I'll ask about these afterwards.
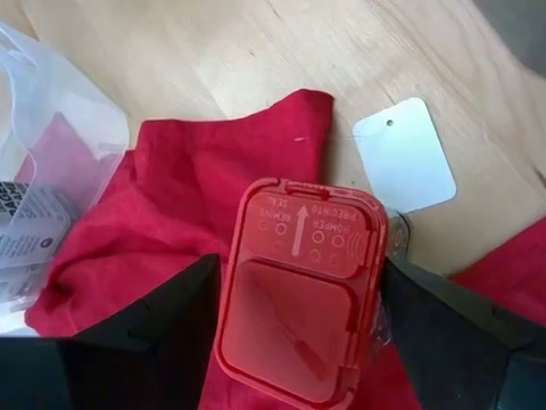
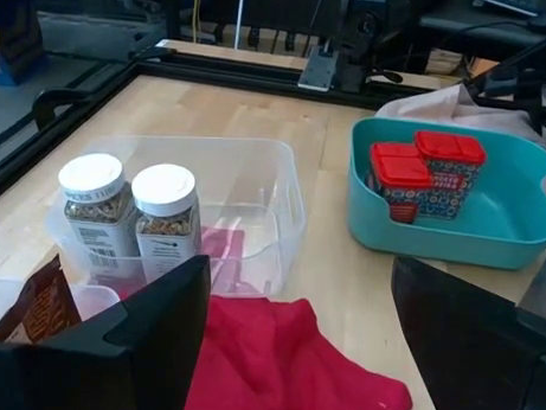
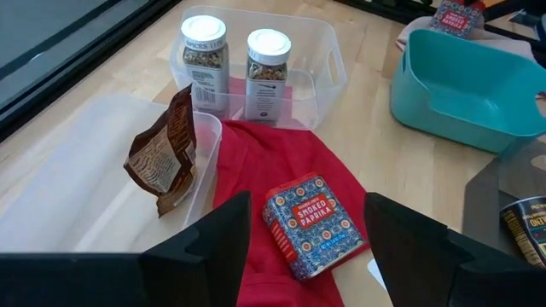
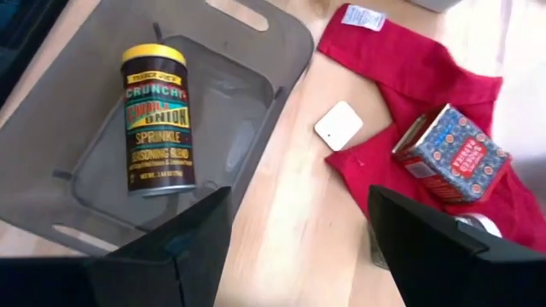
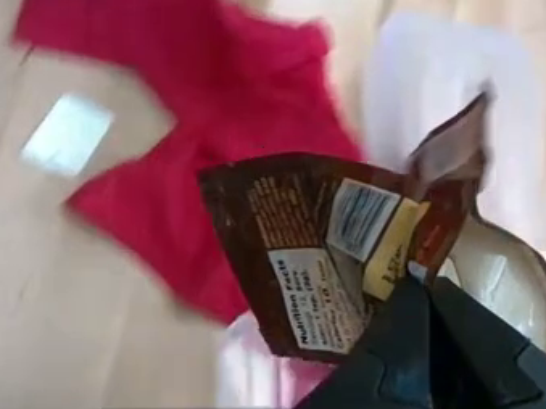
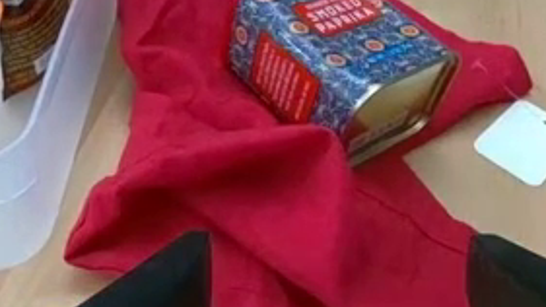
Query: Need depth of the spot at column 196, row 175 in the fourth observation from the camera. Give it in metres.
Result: About 0.247 m from the camera.
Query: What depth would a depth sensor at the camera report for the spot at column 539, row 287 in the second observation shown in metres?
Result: Its depth is about 0.315 m.
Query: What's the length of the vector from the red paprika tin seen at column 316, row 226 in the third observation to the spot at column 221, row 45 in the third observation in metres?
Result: It comes to 0.200 m.
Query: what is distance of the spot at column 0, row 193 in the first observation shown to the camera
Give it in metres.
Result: Roughly 0.218 m from the viewpoint.
